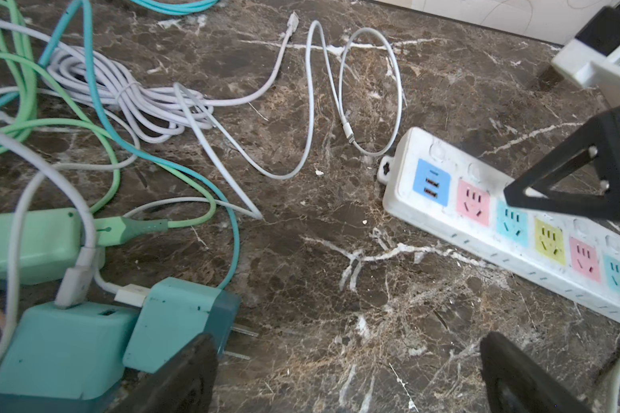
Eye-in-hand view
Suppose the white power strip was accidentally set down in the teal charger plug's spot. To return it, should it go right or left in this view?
right
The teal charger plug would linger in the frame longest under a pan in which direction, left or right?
left
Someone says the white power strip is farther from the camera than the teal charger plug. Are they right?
yes
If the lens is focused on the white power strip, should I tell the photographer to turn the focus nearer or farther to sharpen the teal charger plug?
nearer
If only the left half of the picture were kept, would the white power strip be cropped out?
yes
